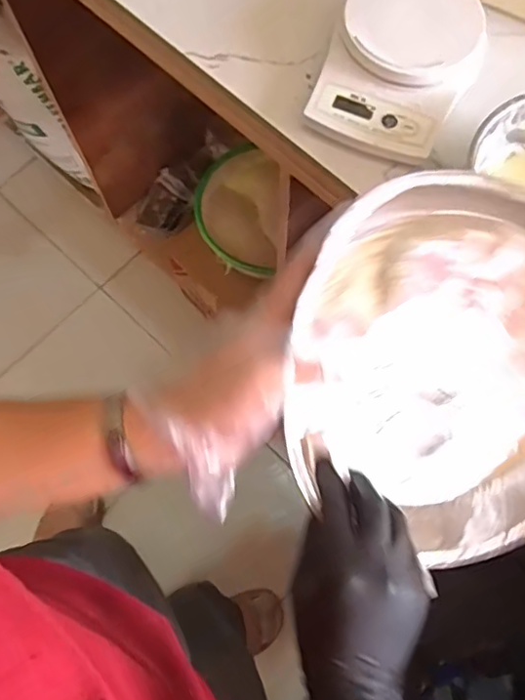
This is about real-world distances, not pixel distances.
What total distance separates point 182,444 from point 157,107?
3.249 ft

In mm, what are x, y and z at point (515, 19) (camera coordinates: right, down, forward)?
(244, -315, 558)

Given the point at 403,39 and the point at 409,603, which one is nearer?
the point at 409,603

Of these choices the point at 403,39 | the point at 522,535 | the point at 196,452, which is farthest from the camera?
the point at 403,39

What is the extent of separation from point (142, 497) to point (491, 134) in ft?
3.22

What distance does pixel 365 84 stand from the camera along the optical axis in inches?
20.83

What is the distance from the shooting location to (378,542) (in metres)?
0.31

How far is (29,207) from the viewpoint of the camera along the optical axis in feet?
4.74

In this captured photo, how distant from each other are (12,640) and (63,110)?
40.24 inches

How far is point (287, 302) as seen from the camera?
30.1cm

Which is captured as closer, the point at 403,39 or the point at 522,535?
the point at 522,535

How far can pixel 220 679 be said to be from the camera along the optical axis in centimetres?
85.4

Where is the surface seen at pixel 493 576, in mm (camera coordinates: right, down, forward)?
(302, 297, 724)

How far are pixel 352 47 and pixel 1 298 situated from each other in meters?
1.14

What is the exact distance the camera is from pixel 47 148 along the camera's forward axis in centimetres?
123.7

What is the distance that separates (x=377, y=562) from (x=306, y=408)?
4.45 inches

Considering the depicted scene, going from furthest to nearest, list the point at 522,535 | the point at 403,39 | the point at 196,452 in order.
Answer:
the point at 403,39, the point at 522,535, the point at 196,452

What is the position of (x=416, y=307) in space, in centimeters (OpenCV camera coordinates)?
(9.7, -2.6, 35.8)

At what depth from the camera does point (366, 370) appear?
1.234ft

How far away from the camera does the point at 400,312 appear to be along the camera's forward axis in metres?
0.36

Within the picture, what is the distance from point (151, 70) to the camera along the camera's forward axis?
3.418 feet

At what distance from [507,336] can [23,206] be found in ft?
4.46
